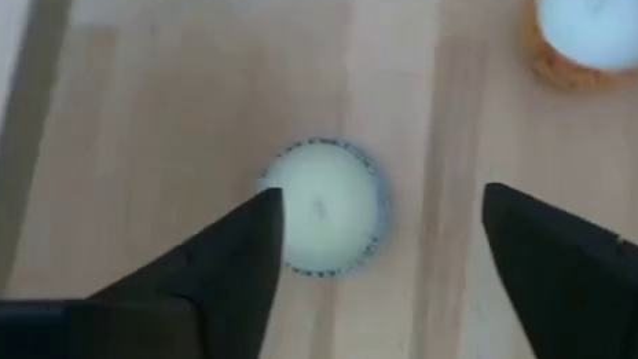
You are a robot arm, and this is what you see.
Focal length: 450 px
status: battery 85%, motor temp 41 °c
Input: tell me up or down in the wrist image to point at the small round candle at [322, 208]
Output: down
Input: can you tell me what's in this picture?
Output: a pale round candle-like thing with a patterned rim sits on a light wooden surface between two dark gripper fingers, with part of another round white-topped object in the top right corner.
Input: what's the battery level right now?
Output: 85%
Input: how far ahead along the gripper direction is the small round candle at [322, 208]
Output: 0.075 m
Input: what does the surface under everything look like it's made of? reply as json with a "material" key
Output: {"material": "wood"}
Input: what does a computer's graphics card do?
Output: it handles drawing the images and video that show up on the screen.
